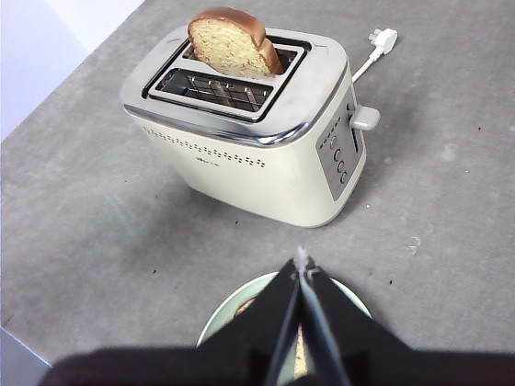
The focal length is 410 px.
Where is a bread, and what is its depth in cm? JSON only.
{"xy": [227, 38], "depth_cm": 44.8}
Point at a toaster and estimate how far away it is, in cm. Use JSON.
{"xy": [272, 146], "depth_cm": 38.2}
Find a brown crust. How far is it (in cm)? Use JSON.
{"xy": [252, 25], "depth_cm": 43.0}
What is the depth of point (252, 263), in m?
0.516
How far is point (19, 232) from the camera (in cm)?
64.4
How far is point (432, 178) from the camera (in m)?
0.521
